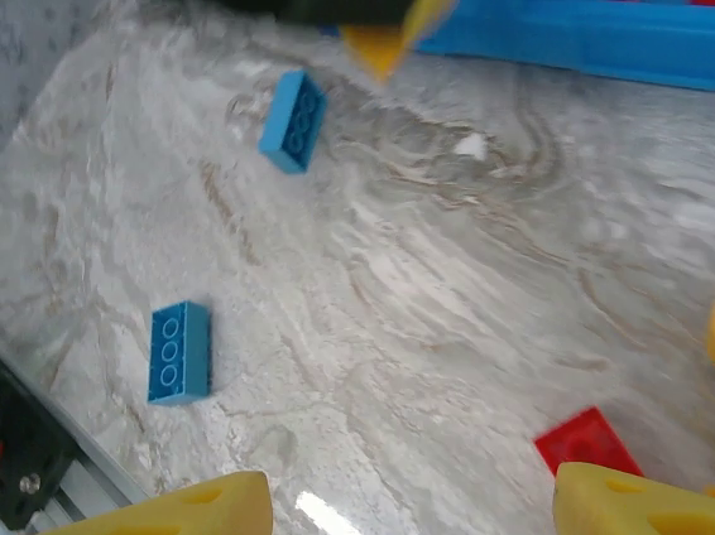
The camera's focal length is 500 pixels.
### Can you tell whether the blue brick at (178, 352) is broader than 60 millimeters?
No.

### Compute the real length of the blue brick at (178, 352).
Roughly 67 millimeters at its longest.

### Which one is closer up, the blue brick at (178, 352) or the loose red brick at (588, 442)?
Closer: the loose red brick

